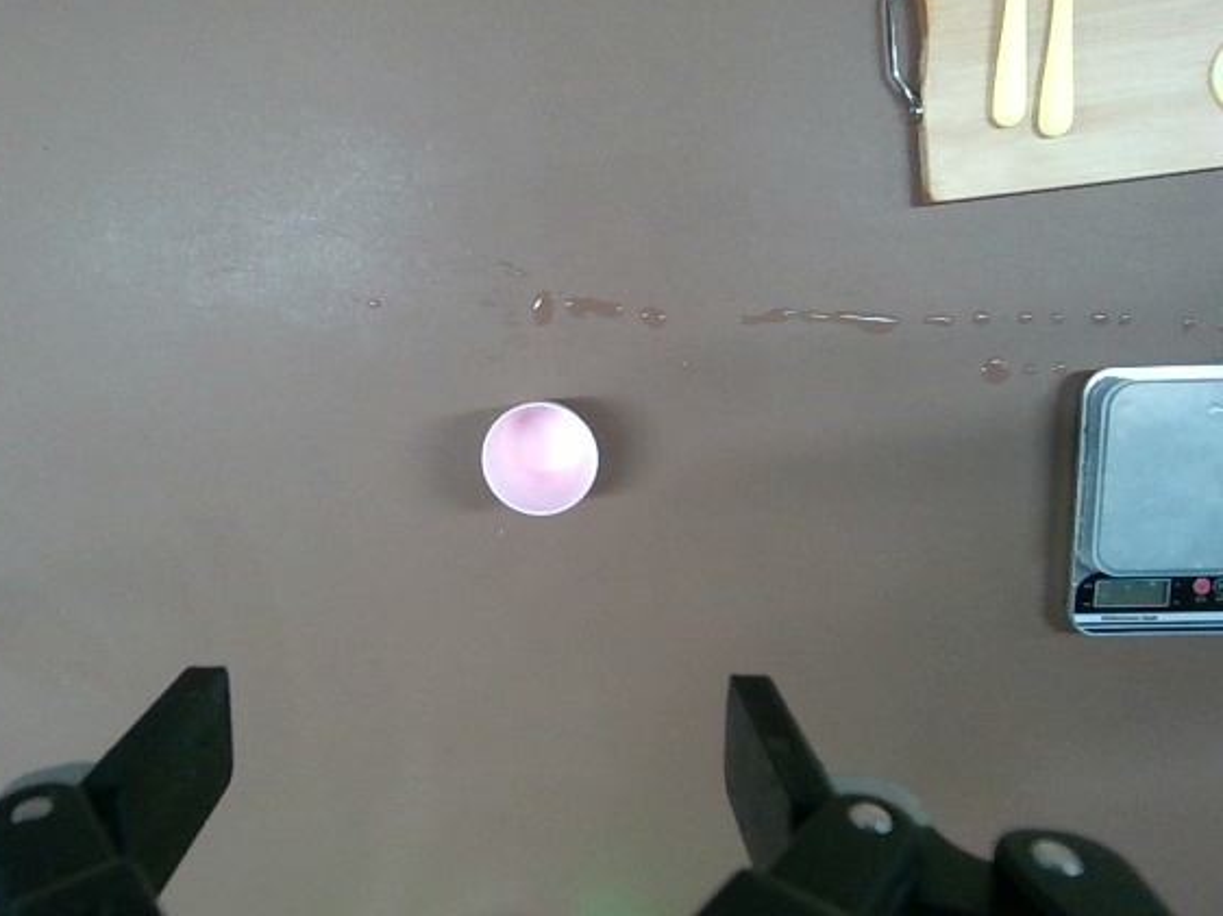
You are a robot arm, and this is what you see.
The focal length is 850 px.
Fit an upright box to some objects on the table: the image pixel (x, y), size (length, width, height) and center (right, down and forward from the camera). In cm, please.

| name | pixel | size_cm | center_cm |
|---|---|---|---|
| pink cup | [538, 460] | [7.9, 6.5, 6.1] | [-5.1, -0.1, 61.6] |

